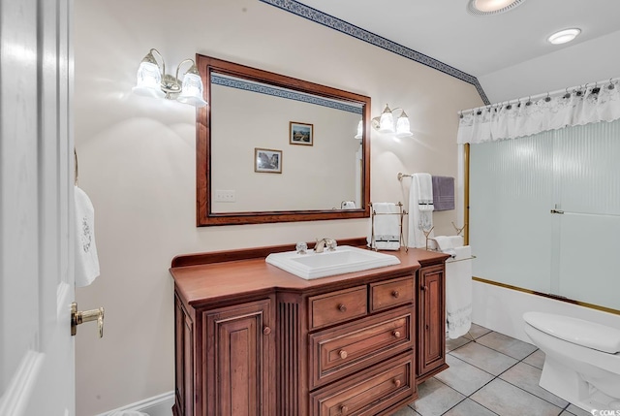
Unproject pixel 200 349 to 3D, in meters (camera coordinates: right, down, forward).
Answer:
(-0.44, 0.56, 1.20)

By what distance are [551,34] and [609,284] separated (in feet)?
6.31

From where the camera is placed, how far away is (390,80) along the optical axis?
243 cm

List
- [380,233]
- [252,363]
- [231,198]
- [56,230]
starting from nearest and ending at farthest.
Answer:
[56,230] → [252,363] → [231,198] → [380,233]

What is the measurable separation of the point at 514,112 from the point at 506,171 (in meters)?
0.53

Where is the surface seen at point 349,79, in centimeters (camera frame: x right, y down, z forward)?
(29, -94, 221)

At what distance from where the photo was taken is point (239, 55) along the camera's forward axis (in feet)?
5.80

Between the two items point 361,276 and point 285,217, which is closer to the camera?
point 361,276

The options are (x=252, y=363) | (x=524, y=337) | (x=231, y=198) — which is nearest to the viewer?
(x=252, y=363)

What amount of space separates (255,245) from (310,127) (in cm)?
87

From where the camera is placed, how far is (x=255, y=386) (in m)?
1.33

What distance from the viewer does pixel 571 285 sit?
2447mm

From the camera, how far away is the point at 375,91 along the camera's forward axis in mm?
2346

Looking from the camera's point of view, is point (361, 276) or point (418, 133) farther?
point (418, 133)

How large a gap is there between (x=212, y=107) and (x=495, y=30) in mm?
2138

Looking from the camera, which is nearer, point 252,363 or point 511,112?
point 252,363

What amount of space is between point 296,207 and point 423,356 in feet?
4.07

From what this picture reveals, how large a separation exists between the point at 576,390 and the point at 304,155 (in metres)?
2.21

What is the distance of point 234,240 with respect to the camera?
5.88ft

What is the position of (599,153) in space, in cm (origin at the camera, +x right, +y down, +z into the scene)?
(219, -41, 230)

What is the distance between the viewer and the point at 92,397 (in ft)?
4.71

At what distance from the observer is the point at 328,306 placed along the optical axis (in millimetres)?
1413

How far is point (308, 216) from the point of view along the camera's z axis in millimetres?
2043
